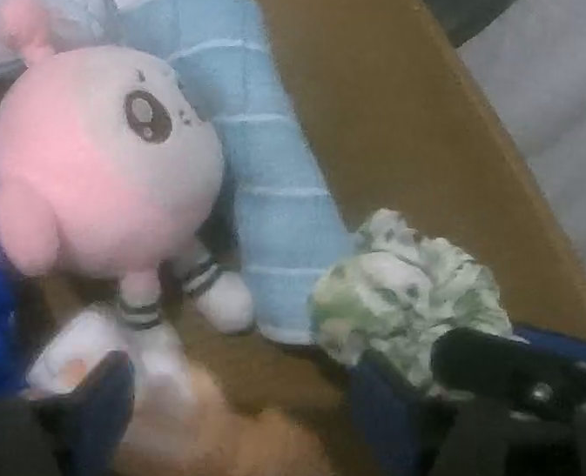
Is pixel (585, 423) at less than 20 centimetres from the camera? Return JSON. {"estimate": true}
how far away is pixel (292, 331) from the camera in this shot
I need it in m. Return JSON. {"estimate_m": 0.241}
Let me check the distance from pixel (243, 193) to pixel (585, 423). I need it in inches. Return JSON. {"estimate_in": 7.1}
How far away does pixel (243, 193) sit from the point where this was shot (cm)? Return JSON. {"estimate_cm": 24.9}
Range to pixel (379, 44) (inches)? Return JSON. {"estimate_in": 11.2}
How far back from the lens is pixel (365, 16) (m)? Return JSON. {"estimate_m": 0.286}
